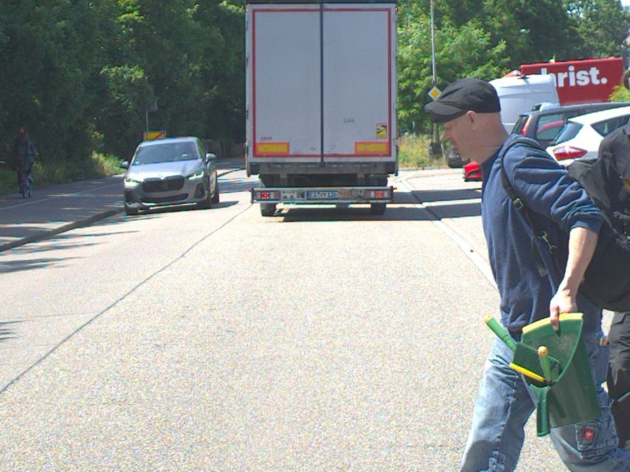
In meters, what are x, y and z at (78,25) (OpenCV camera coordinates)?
(-7.21, -6.37, 68.17)

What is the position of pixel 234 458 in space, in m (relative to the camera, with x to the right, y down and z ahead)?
(-0.38, 1.06, 10.71)

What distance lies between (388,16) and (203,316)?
19.4 meters

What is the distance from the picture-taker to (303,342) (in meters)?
16.3

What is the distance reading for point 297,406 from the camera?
12665 millimetres

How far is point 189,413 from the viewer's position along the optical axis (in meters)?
12.5

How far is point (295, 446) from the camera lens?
11.1 m

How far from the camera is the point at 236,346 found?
1609 centimetres

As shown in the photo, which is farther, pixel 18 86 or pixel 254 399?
pixel 18 86

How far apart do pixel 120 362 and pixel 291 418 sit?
3.15 metres

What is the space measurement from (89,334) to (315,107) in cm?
2030

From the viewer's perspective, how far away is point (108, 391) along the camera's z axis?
13.5m

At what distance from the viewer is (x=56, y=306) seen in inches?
802

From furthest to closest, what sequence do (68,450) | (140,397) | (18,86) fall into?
1. (18,86)
2. (140,397)
3. (68,450)

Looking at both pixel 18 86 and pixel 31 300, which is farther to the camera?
pixel 18 86

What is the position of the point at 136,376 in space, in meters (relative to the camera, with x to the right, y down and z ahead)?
(-1.14, 0.89, 14.32)

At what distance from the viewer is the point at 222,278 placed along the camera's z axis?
22.8 m

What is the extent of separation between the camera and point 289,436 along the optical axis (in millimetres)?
11576

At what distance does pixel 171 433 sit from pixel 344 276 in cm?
1144

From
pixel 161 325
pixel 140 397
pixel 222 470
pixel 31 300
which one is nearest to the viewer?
pixel 222 470

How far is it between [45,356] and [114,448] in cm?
477

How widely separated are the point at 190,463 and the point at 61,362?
15.4ft

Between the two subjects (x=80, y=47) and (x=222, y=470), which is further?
(x=80, y=47)
